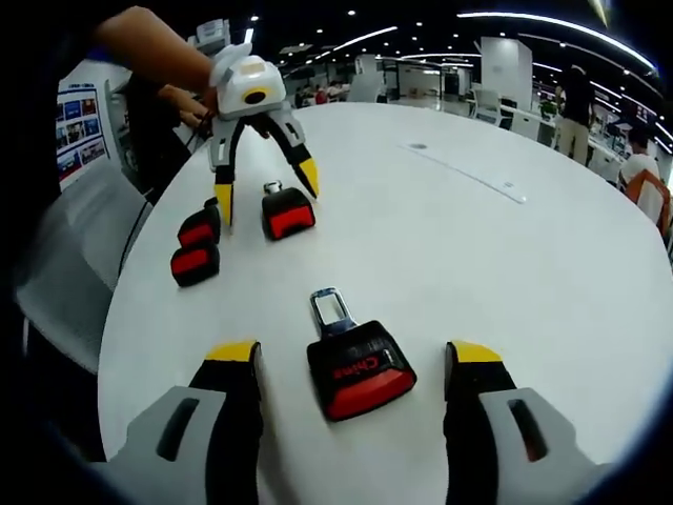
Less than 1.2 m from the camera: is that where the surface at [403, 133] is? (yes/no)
yes
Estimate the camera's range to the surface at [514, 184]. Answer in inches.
It's roughly 11.1 in from the lens.
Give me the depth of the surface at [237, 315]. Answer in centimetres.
Its depth is about 15.7 cm.
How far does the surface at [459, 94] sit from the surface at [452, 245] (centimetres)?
624.1 cm or so.
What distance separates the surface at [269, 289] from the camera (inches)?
6.9 in or so.
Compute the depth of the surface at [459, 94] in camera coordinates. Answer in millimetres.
Roughly 4116 mm from the viewpoint.
